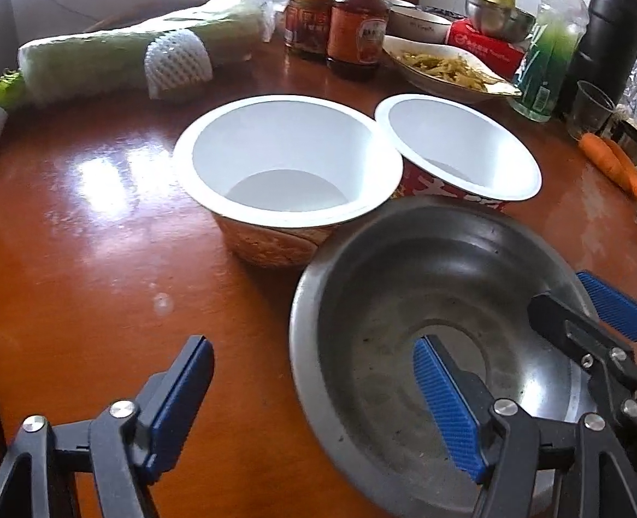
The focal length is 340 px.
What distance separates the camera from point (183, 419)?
81 millimetres

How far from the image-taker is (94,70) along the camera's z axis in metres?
0.246

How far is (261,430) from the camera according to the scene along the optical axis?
0.410 ft

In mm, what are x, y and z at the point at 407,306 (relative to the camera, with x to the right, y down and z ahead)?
(43, 23, 157)

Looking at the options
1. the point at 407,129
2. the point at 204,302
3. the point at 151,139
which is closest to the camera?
the point at 204,302

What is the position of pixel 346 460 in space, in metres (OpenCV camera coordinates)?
(0.008, 0.058, 0.083)

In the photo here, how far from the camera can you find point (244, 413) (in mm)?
129

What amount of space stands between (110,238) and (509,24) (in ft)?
1.769

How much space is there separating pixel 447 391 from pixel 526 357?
0.320 ft

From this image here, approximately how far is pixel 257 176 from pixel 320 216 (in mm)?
96

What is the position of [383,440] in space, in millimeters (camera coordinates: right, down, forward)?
(27, 74, 121)

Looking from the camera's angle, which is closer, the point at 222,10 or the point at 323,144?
the point at 323,144

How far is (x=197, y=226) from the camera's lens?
186mm

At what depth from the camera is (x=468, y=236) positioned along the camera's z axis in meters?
0.152

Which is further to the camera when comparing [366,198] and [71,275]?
[71,275]

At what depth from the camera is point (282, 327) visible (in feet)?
0.509

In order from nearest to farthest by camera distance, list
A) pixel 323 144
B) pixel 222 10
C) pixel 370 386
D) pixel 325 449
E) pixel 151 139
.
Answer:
pixel 325 449 → pixel 370 386 → pixel 323 144 → pixel 151 139 → pixel 222 10

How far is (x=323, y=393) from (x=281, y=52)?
415mm

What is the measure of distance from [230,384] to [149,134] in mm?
215

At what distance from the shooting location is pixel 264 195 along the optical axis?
0.656ft

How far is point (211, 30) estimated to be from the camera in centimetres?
26.2

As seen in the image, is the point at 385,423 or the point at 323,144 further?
the point at 323,144

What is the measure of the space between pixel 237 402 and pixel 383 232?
9.6 cm
